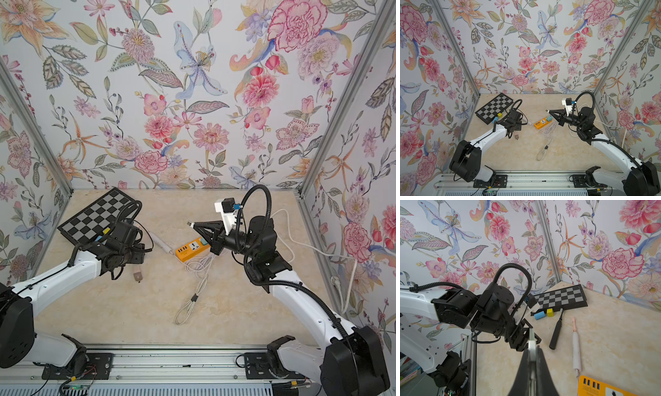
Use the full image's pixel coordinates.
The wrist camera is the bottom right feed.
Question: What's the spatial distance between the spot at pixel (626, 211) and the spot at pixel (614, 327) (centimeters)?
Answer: 38.2cm or so.

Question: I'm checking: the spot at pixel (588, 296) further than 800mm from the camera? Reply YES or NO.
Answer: NO.

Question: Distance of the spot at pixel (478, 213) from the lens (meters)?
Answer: Roughly 0.584m from the viewpoint.

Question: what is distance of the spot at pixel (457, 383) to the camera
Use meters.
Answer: The camera is 0.438m from the spot at pixel (457, 383).

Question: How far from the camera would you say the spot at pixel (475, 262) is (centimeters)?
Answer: Depth: 65.2cm.

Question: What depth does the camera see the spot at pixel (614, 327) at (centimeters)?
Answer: I'd estimate 41.2cm.

